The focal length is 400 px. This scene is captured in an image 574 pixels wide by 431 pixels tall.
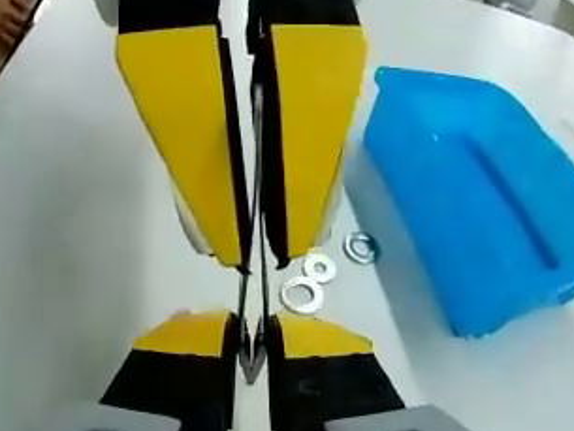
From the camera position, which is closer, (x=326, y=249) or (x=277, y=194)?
(x=277, y=194)

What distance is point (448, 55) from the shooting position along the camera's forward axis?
1.394 feet

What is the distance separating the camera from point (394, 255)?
0.206 meters

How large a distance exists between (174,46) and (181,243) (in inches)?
4.97

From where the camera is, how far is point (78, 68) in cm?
25.4

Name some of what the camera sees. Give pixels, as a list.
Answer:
- blue container (480,202)

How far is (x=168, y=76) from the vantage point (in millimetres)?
68

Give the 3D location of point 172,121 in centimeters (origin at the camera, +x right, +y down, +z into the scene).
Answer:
(-2.1, -1.7, 6.9)

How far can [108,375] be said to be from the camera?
133mm

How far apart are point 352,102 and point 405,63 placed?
0.346 m

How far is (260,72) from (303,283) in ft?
0.399

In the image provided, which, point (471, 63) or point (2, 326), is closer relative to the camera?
point (2, 326)

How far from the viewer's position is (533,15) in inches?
87.46

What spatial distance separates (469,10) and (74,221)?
2.497 ft

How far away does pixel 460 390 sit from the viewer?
0.158m

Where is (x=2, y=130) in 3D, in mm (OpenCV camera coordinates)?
(-176, -44, 196)

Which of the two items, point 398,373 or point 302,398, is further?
point 398,373

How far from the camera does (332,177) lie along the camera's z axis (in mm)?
75
